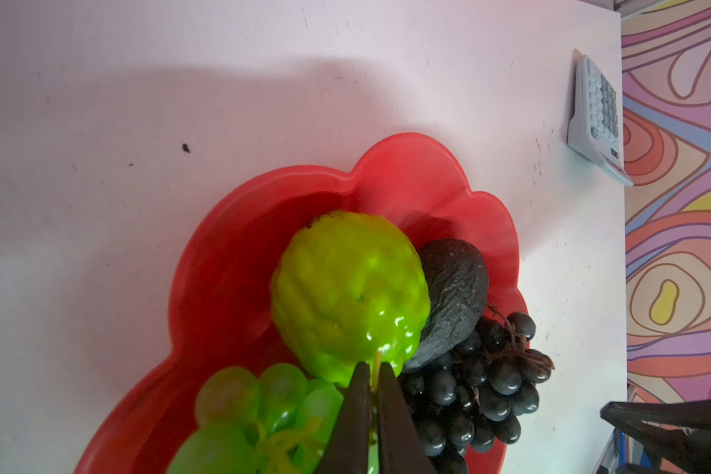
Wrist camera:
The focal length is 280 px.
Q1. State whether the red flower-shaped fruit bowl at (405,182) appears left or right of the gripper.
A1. right

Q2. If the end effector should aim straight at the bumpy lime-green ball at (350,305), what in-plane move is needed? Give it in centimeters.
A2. 0.8 cm left / 1.6 cm up

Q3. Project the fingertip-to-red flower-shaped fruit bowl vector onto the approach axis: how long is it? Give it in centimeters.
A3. 9.0 cm

